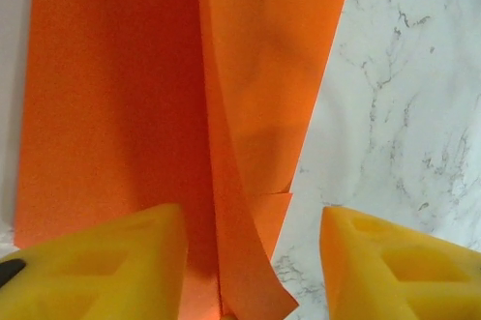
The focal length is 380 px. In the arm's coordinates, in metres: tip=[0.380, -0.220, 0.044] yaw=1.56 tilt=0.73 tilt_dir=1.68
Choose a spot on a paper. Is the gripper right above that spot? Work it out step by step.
Paper: at (126, 42)
Spot straight below the gripper: (186, 170)
Error right in the picture ≈ -0.013 m
Error up in the picture ≈ 0.043 m
Picture right, in the arm's axes = (cos(yaw), sin(yaw)) = (cos(1.56), sin(1.56)) = (0.011, 1.000)
Picture up, in the arm's axes = (-sin(yaw), cos(yaw)) = (-1.000, 0.011)
Move = error right · picture right + error up · picture up = -0.013 · (0.011, 1.000) + 0.043 · (-1.000, 0.011) = (-0.043, -0.013) m
Goal = tip + move = (0.380, -0.220) + (-0.043, -0.013) = (0.337, -0.233) m
Distance to move = √((-0.043)² + (-0.013)²) = 0.045 m
Lined up (within 0.02 m)? 0.045 ≥ 0.02, so no
